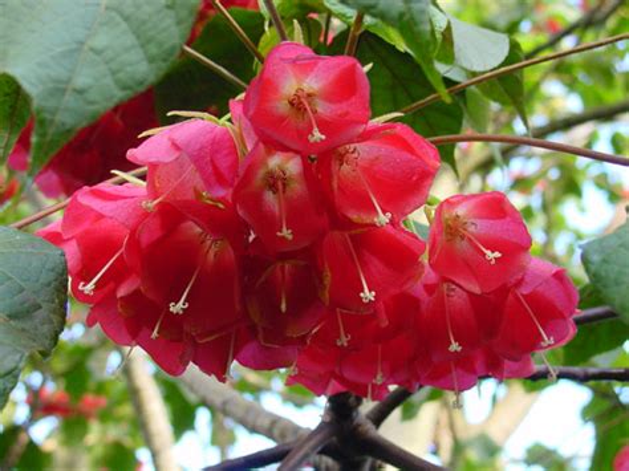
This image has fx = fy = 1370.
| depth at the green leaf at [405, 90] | 48.2 centimetres |
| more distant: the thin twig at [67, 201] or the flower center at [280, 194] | The thin twig |
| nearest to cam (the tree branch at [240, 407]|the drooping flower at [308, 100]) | The drooping flower |
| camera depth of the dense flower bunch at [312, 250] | 34.7 centimetres |
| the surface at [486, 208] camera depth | 37.1 centimetres |
